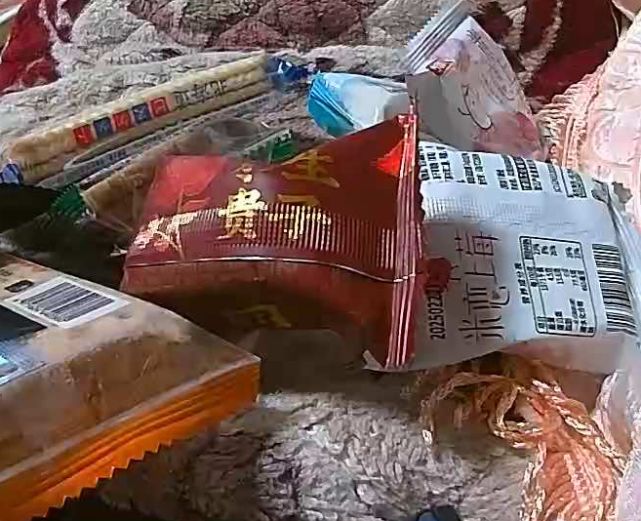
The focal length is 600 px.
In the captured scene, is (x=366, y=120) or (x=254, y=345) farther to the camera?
(x=366, y=120)

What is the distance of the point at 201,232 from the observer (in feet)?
0.365

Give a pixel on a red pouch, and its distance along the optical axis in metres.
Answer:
(282, 235), 0.105 metres

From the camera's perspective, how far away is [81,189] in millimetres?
164

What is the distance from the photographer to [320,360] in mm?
128

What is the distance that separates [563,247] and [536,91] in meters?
0.249

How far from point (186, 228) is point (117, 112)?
0.297 feet

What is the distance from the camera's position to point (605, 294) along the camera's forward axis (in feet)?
0.430

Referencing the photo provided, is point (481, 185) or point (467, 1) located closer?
point (481, 185)

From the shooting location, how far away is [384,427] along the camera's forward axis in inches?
4.51

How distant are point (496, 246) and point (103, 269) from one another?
0.341 feet

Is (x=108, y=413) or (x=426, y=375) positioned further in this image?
(x=426, y=375)

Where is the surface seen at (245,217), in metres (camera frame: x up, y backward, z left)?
(0.008, -0.108, 0.013)

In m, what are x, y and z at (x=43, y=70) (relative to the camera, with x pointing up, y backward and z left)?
(0.147, -0.393, 0.195)

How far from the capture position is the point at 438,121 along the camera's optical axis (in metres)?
0.197

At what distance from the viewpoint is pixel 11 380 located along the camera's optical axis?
0.083 metres

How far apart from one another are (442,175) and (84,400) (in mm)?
95

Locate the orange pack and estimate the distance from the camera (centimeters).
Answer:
(28,381), 8.4 centimeters

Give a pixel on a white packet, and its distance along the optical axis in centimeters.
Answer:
[536,284], 12.8 centimeters

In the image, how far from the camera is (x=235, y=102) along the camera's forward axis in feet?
0.702
